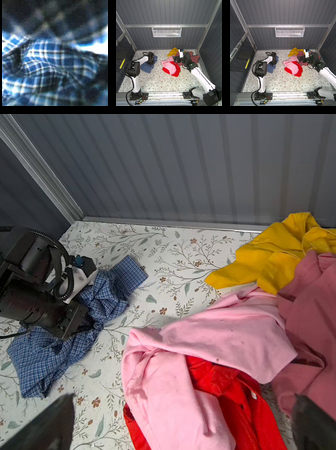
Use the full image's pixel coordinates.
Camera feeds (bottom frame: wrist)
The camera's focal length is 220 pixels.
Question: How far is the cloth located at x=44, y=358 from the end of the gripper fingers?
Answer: 16.5in

